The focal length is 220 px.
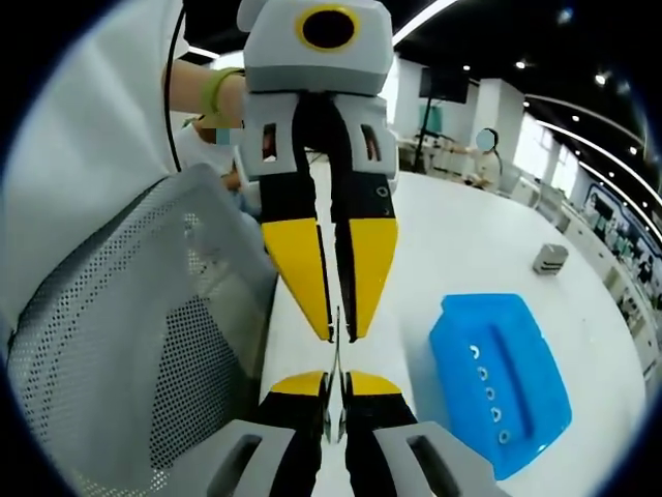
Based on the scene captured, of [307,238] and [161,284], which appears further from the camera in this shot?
[161,284]

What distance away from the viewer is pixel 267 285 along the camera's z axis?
0.24 meters

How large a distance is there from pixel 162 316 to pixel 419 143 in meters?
2.02

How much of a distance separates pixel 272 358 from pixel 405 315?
0.14 m

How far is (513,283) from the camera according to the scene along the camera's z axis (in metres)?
0.28

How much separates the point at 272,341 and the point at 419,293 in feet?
0.57

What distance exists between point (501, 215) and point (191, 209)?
758mm

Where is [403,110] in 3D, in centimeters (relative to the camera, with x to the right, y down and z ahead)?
(132.9, -296.6, 323.2)

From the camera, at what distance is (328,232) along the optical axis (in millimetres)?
333

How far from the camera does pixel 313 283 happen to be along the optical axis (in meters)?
0.07

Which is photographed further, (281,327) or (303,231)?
(281,327)

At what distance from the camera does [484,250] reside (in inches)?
13.68

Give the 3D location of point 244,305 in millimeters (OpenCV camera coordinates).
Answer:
(-90, 40, 204)

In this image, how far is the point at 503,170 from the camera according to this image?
165.6cm

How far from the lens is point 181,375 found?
0.12 m

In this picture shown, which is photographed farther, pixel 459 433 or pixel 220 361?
pixel 220 361

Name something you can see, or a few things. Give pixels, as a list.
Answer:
- tweezers (340, 361)
- mesh chair (156, 311)

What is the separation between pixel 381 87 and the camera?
8.7 cm
